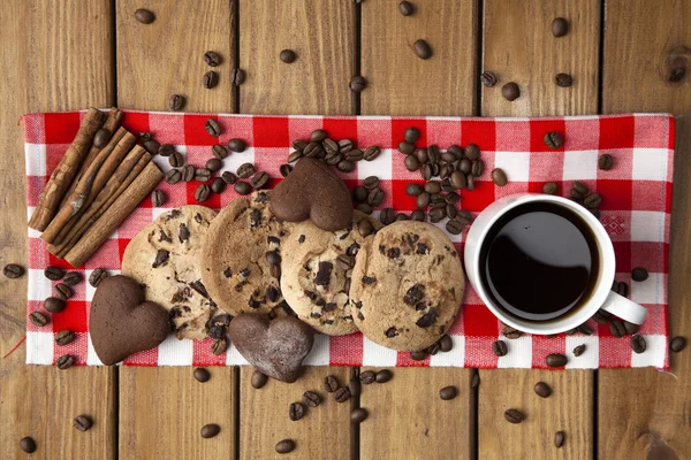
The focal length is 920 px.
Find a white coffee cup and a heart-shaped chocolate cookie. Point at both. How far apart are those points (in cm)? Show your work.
White coffee cup: at (584, 306), depth: about 49.6 cm
Heart-shaped chocolate cookie: at (124, 320), depth: about 52.7 cm
Gap across the image: about 25.6 cm
Depth gap = 52.7 - 49.6 = 3.1 cm
Straight-line distance = sqrt(gap across the image^2 + depth gap^2) = sqrt(25.6^2 + 3.1^2) = 25.8 cm
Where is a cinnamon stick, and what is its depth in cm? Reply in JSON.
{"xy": [66, 170], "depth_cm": 53.3}
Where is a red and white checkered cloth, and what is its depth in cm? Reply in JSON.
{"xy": [499, 148], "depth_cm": 54.0}
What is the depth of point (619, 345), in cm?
54.8
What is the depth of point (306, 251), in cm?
51.7
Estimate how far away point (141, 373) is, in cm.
55.5
